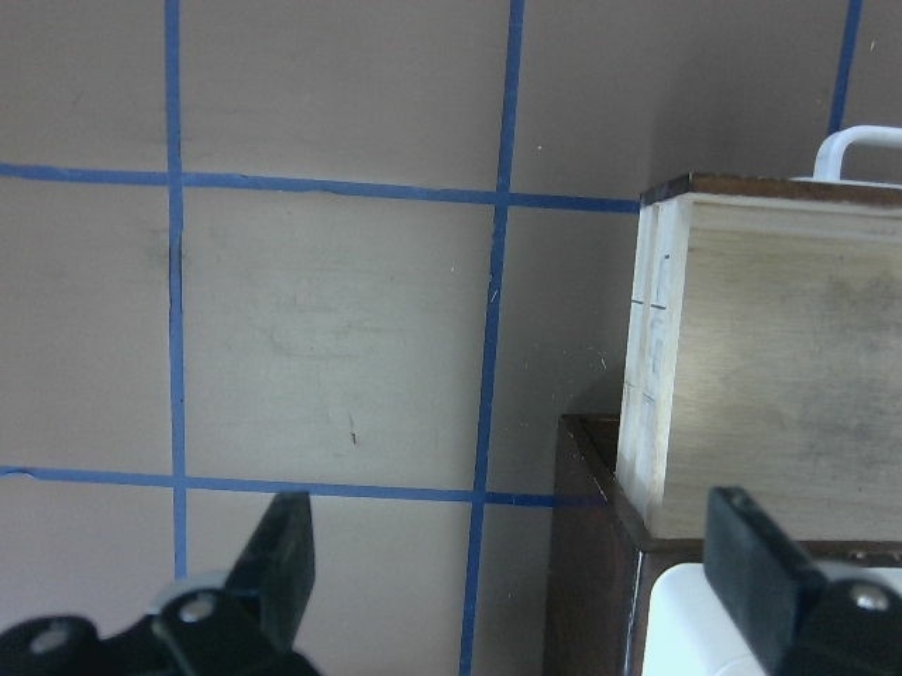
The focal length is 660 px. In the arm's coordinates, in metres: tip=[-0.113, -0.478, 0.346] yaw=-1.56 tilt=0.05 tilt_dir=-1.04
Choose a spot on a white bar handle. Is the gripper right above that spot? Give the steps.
White bar handle: pixel (840, 140)
Spot straight below the gripper: (470, 304)
Gap right in the picture ≈ 0.189 m
Gap up in the picture ≈ 0.103 m
Picture right, in the arm's axes = (cos(yaw), sin(yaw)) = (cos(-1.56), sin(-1.56)) = (0.011, -1.000)
Picture up, in the arm's axes = (-sin(yaw), cos(yaw)) = (1.000, 0.011)
Move = gap right * picture right + gap up * picture up = 0.189 * (0.011, -1.000) + 0.103 * (1.000, 0.011) = (0.105, -0.188) m
New position = tip + move = (-0.113, -0.478) + (0.105, -0.188) = (-0.008, -0.666) m
Distance to move = sqrt(0.105^2 + (-0.188)^2) = 0.215 m
Lined up (within 0.02 m)? 0.215 >= 0.02, so no
